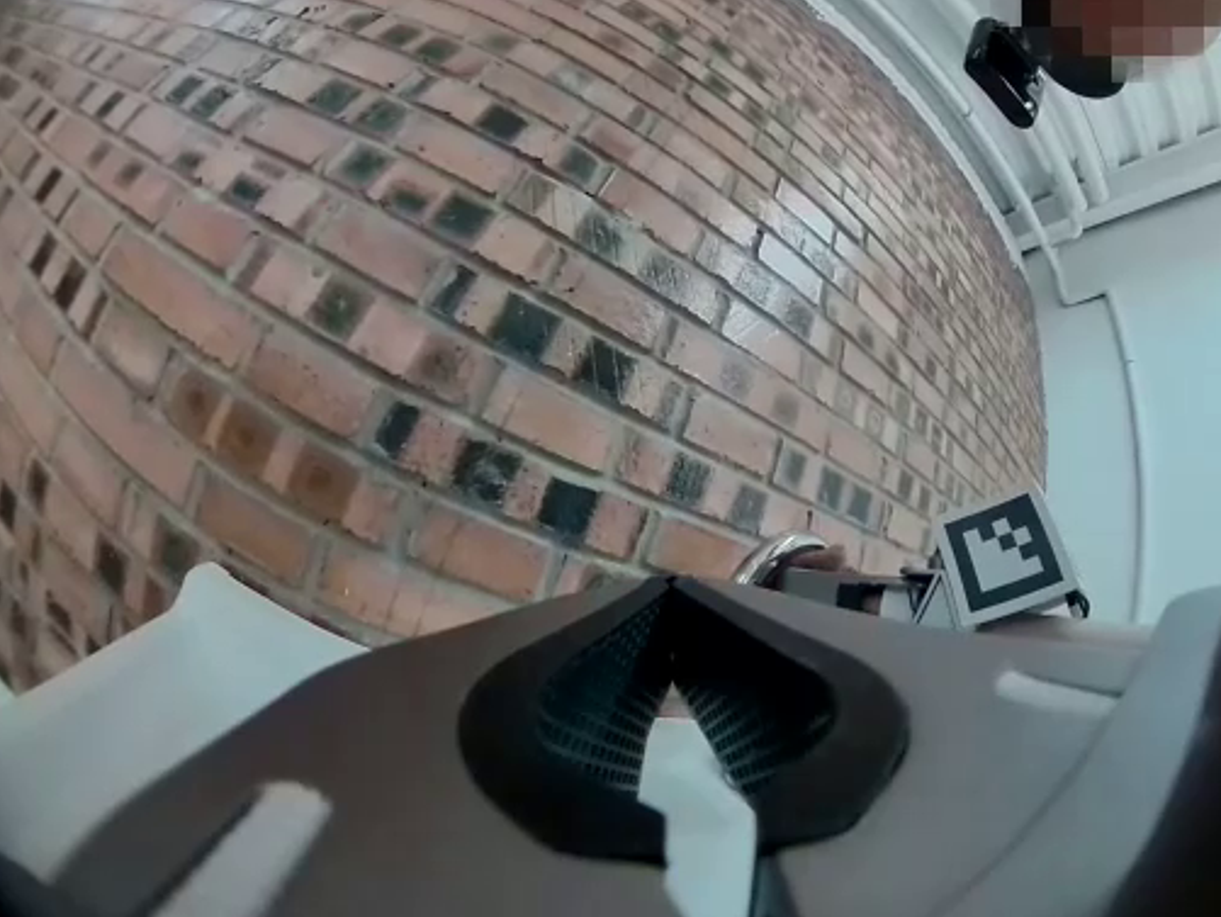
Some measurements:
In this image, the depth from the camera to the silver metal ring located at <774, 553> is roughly 0.272 m.
